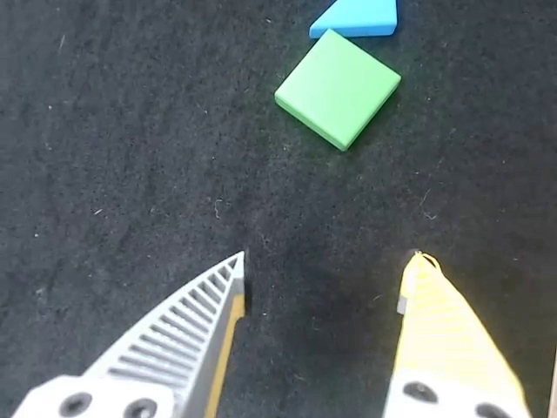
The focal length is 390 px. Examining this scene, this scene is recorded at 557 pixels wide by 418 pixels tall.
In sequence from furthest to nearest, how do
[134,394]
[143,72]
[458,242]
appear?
[143,72] → [458,242] → [134,394]

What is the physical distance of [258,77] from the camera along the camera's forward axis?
16.6cm

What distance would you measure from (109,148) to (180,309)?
0.093 m

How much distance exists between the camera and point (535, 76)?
15.5 centimetres

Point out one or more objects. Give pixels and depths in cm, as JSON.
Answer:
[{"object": "light blue triangle", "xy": [357, 20], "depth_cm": 16.1}, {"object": "green square", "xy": [338, 86], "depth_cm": 15.4}]

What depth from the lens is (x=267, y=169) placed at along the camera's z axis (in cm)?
15.9

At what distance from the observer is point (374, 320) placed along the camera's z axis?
0.146m

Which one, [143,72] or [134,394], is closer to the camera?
[134,394]

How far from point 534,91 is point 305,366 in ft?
0.450

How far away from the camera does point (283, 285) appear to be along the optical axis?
151 mm

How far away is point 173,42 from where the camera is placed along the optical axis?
173mm

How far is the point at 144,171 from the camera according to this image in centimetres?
16.4

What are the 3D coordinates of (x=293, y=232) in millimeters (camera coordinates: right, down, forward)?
(10, 11, 154)

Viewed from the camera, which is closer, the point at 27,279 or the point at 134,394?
the point at 134,394

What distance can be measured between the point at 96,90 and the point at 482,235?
0.550ft

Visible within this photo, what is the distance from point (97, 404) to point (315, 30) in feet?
0.490

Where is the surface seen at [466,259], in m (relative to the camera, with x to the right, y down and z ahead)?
(0.072, 0.020, 0.146)

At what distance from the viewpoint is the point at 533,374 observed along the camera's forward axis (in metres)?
0.138
